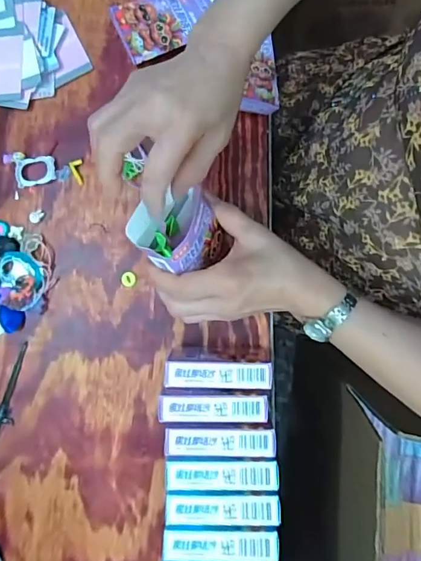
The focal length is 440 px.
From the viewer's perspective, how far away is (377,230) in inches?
15.20

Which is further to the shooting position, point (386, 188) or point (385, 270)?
point (385, 270)

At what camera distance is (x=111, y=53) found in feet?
1.534

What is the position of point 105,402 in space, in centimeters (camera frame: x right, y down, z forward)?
(-10.5, 11.1, 48.5)

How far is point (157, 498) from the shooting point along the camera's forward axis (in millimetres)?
483

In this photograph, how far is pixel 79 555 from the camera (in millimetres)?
492

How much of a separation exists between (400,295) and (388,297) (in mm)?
17

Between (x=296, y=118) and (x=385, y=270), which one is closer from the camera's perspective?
(x=385, y=270)

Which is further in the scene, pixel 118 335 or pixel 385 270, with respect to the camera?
pixel 118 335

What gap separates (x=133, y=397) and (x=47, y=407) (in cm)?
8.6

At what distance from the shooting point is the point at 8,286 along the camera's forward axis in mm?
479

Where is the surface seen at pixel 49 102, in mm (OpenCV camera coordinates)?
(-190, -211, 477)

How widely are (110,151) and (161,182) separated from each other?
4.1 centimetres

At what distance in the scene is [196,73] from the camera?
27.8cm

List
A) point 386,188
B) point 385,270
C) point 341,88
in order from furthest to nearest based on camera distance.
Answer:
1. point 341,88
2. point 385,270
3. point 386,188

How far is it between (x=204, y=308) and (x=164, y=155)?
139 millimetres

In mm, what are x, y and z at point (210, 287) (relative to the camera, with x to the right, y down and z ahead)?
(1, 0, 357)

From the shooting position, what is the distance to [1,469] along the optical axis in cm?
49.8

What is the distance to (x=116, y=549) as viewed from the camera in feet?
1.609

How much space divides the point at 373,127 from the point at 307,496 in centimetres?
82.3

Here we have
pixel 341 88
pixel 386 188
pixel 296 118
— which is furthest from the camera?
pixel 296 118

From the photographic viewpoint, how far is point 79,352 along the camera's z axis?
1.582 ft

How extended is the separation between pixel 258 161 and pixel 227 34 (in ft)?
0.611
